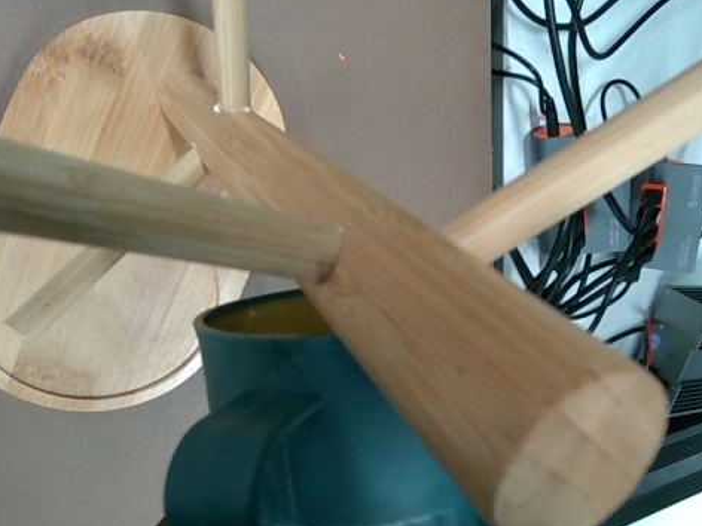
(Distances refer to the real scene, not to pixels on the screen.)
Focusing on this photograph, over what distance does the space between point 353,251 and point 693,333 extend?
52.1cm

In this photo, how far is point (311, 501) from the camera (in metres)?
0.112

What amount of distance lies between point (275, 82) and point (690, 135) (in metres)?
0.266

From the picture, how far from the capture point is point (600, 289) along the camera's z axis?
45.7 centimetres

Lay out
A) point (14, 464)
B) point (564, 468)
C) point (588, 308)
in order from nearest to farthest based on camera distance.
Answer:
1. point (564, 468)
2. point (14, 464)
3. point (588, 308)

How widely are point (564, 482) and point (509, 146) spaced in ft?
1.224

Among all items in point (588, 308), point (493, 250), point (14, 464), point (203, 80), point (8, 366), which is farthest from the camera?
point (588, 308)

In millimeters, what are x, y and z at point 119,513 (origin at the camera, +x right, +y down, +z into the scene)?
(-153, 167, 385)

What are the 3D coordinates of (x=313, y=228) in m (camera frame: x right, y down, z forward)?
(-0.006, -0.005, 0.093)

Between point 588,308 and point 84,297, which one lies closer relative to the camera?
point 84,297

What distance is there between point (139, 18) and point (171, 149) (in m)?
0.060

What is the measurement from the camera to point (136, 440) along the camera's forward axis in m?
0.370

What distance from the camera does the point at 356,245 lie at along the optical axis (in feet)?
0.302

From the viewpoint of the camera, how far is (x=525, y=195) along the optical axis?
89 mm

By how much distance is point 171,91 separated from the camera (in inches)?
10.65

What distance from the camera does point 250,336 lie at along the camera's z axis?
116mm

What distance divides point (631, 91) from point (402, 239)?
0.417m

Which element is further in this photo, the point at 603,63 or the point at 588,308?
the point at 588,308

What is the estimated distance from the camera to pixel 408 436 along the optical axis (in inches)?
4.40

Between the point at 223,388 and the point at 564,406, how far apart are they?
8.1 cm

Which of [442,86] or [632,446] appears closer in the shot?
[632,446]

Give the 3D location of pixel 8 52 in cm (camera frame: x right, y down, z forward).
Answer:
(-15.0, -9.2, 27.3)

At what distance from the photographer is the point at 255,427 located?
0.106 metres
